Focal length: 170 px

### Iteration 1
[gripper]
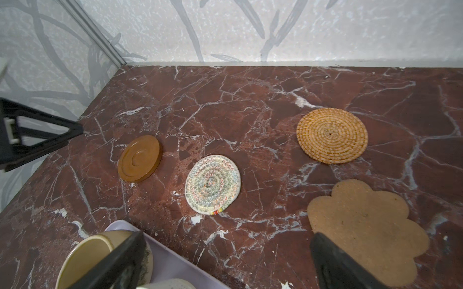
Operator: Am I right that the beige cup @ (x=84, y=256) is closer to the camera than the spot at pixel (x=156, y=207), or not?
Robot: Yep.

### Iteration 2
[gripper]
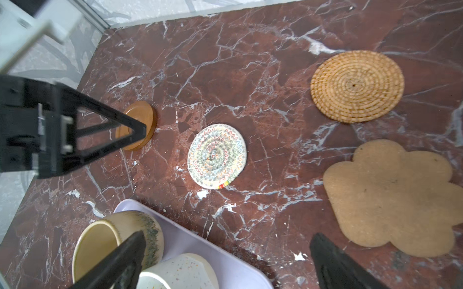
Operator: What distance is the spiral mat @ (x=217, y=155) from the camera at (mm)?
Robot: Around 281 millimetres.
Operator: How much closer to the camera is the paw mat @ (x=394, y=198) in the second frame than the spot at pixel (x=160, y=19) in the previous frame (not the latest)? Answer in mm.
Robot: 277 millimetres.
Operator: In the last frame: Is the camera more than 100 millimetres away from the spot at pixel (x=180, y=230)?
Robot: Yep.
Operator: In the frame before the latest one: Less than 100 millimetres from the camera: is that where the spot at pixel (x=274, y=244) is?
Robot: Nope.
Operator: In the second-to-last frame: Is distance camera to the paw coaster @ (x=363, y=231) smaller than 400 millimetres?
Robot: Yep.
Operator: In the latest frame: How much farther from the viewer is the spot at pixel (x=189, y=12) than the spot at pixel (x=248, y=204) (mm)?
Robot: Around 204 millimetres.
